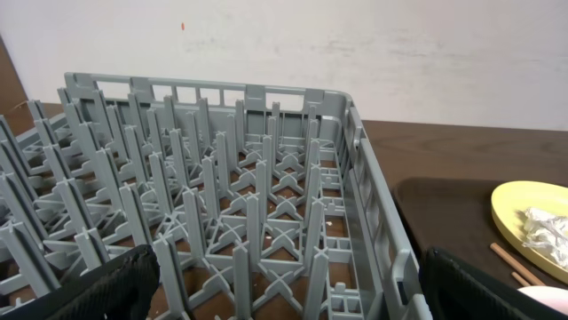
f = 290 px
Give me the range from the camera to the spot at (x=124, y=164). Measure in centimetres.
42.0
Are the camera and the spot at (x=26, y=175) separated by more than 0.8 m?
no
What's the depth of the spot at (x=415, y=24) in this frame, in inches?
20.4
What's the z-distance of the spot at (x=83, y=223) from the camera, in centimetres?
26.0
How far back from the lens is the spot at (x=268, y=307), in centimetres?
24.8
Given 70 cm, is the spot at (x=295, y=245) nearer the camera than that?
yes
